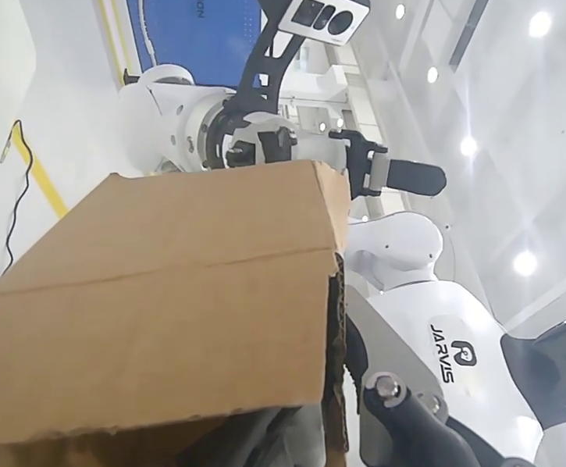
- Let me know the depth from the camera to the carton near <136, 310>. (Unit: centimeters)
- Estimated at 7.2 cm.
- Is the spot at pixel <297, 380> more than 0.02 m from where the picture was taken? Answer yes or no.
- yes
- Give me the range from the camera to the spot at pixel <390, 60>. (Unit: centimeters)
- The spot at pixel <390, 60> sits about 662.6 cm away.
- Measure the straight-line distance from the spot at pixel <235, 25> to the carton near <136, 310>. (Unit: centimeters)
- Estimated: 328.8 cm.
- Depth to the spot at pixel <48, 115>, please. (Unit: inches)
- The spot at pixel <48, 115> sits about 77.3 in away.
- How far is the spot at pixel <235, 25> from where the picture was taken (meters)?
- The depth is 2.977 m.
